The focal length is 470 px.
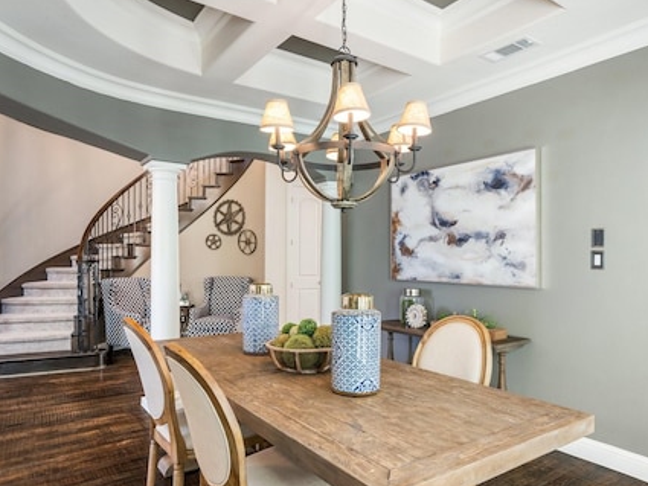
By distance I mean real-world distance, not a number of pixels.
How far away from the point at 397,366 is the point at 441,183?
2.02 metres

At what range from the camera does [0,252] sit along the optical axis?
6.46m

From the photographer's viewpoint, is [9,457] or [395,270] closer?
[9,457]

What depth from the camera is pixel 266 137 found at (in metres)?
4.28

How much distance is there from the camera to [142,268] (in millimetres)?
7368

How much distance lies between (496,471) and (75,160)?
25.9 ft

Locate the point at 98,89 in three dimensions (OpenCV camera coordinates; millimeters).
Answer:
(-1587, -1078, 3463)

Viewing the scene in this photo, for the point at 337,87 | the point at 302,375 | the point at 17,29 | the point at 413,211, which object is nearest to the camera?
the point at 302,375

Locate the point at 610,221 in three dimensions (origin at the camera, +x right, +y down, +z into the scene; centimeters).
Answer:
(170, -12, 278)

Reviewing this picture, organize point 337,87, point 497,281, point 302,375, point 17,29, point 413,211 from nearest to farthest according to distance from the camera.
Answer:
point 302,375 < point 337,87 < point 17,29 < point 497,281 < point 413,211

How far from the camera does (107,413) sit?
3.81 m

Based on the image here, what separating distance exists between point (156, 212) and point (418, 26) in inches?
94.5

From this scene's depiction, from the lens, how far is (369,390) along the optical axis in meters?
1.63

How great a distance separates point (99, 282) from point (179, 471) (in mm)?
4654

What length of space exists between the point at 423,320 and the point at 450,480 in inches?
105

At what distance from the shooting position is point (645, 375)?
2607 mm

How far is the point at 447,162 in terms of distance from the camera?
12.4 feet

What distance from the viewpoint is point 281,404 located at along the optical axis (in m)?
1.56

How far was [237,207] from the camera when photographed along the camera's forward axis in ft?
26.2

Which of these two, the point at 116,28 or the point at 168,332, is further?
the point at 168,332

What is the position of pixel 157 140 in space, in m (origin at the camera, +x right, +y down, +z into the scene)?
(-1.28, -0.78, 3.77)

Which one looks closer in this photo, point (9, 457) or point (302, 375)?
point (302, 375)

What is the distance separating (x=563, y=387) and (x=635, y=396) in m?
0.43
